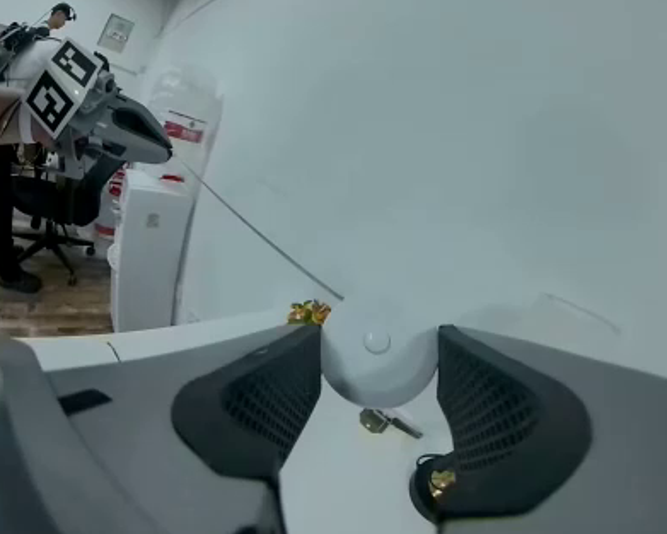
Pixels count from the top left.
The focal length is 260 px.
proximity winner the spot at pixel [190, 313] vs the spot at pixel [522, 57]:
spot at pixel [522, 57]
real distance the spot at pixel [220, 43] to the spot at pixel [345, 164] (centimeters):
130.7
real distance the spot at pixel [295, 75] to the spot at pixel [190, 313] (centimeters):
108.8
